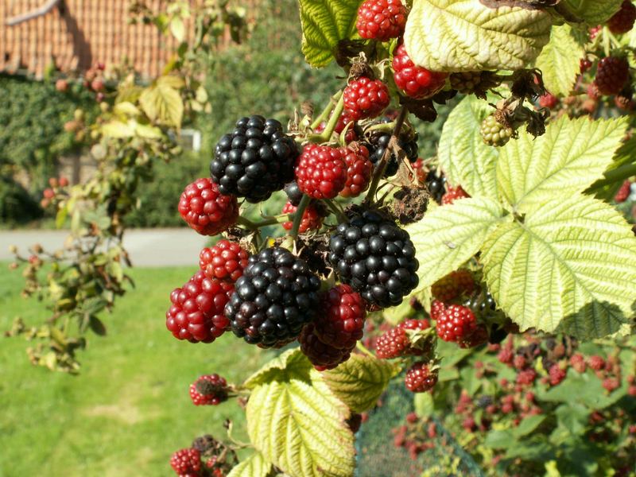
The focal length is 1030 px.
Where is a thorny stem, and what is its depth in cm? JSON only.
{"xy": [385, 155], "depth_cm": 22.8}
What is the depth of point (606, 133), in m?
0.31
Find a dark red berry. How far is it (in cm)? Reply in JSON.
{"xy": [199, 309], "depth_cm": 23.6}
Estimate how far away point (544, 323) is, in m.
0.27
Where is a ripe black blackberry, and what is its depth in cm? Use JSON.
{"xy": [273, 298], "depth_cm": 21.8}
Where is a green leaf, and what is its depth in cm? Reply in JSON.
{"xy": [557, 160], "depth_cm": 31.0}
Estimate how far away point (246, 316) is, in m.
0.23
